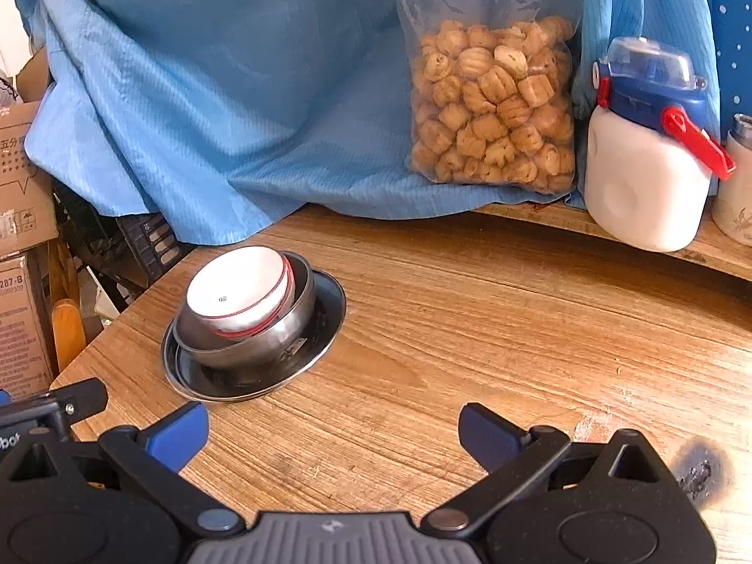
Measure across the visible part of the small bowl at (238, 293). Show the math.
Physical size ≈ 8.1 cm
Opposite edges: (195, 314), (286, 265)
Apparent size = √((286 − 195)² + (314 − 265)²) = 103 px
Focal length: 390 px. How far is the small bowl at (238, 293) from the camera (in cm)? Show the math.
Distance from the camera = focal length × physical size / apparent size = 390 × 8.1 / 103 = 30.7 cm
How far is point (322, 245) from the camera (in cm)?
45.0
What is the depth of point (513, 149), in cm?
28.7
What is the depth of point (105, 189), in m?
0.377
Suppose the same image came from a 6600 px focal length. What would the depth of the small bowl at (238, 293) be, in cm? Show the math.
Distance from the camera = focal length × physical size / apparent size = 6600 × 8.1 / 103 = 519.0 cm
